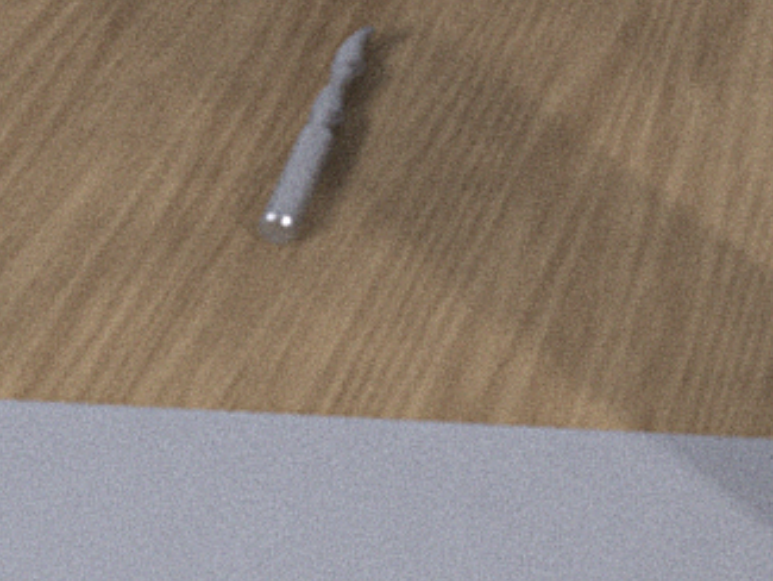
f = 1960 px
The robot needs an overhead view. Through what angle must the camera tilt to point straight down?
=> 52 degrees
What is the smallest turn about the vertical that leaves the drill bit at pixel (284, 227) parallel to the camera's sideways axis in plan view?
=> 77 degrees
